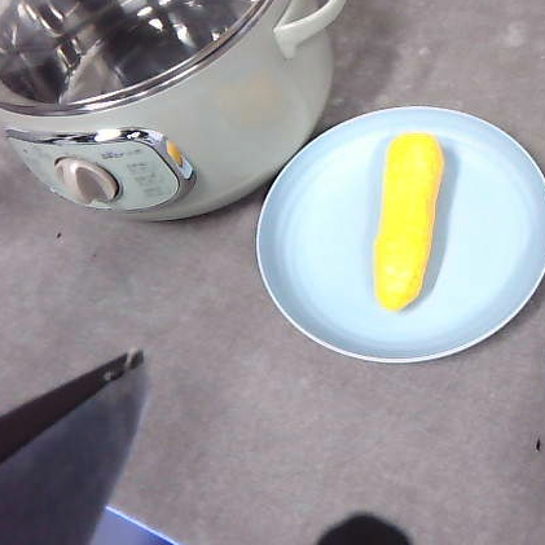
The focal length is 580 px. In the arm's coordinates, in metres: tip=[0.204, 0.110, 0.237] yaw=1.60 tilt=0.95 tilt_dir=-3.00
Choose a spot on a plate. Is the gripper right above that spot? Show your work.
Plate: pixel (500, 224)
Where the gripper would land: (414, 520)
Error right in the image ≈ 0.068 m
Error up in the image ≈ 0.180 m
Image right, in the arm's axes = (cos(yaw), sin(yaw)) = (cos(1.60), sin(1.60)) = (-0.029, 1.000)
Image up, in the arm's axes = (-sin(yaw), cos(yaw)) = (-1.000, -0.029)
Move = error right · image right + error up · image up = 0.068 · (-0.029, 1.000) + 0.180 · (-1.000, -0.029) = (-0.182, 0.063) m
Target = tip + move = (0.204, 0.110) + (-0.182, 0.063) = (0.022, 0.173) m
Length of the move = √((-0.182)² + 0.063²) = 0.193 m
Lined up (within 0.02 m)? 0.193 ≥ 0.02, so no
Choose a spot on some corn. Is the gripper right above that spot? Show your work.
Corn: pixel (407, 219)
Where the gripper would land: (414, 520)
Error right in the image ≈ 0.007 m
Error up in the image ≈ 0.171 m
Image right, in the arm's axes = (cos(yaw), sin(yaw)) = (cos(1.60), sin(1.60)) = (-0.029, 1.000)
Image up, in the arm's axes = (-sin(yaw), cos(yaw)) = (-1.000, -0.029)
Move = error right · image right + error up · image up = 0.007 · (-0.029, 1.000) + 0.171 · (-1.000, -0.029) = (-0.171, 0.002) m
Target = tip + move = (0.204, 0.110) + (-0.171, 0.002) = (0.033, 0.112) m
Length of the move = √((-0.171)² + 0.002²) = 0.171 m
Lined up (within 0.02 m)? 0.171 ≥ 0.02, so no
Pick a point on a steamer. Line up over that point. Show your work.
Steamer: pixel (189, 100)
Where the gripper would land: (414, 520)
Error right in the image ≈ -0.115 m
Error up in the image ≈ 0.213 m
Image right, in the arm's axes = (cos(yaw), sin(yaw)) = (cos(1.60), sin(1.60)) = (-0.029, 1.000)
Image up, in the arm's axes = (-sin(yaw), cos(yaw)) = (-1.000, -0.029)
Move = error right · image right + error up · image up = -0.115 · (-0.029, 1.000) + 0.213 · (-1.000, -0.029) = (-0.210, -0.121) m
Target = tip + move = (0.204, 0.110) + (-0.210, -0.121) = (-0.006, -0.011) m
Length of the move = √((-0.210)² + (-0.121)²) = 0.242 m
Lined up before the move (within 0.02 m)? 0.242 ≥ 0.02, so no
